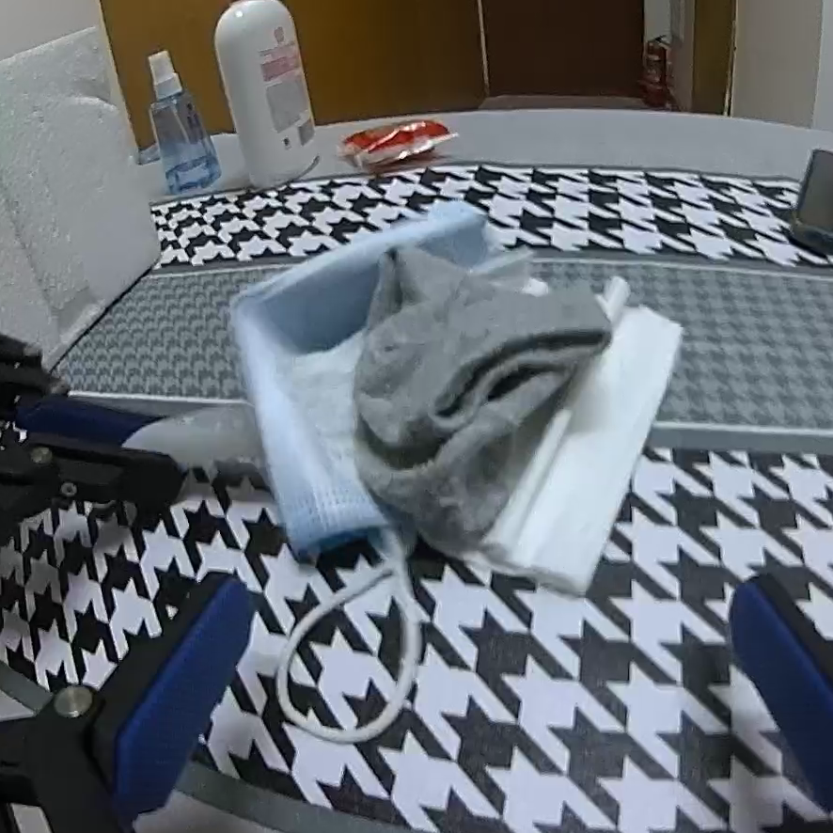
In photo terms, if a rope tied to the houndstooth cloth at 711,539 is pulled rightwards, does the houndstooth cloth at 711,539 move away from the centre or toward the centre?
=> away from the centre
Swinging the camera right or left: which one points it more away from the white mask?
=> left
